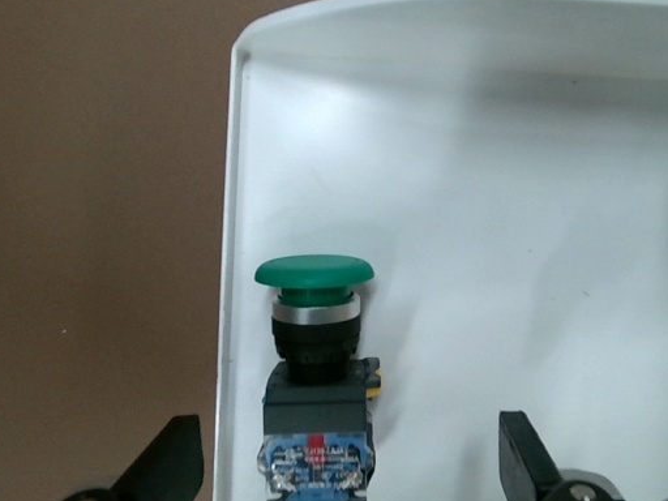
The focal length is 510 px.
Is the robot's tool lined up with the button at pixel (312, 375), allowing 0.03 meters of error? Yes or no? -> yes
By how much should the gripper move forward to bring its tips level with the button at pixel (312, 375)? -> 0.028 meters
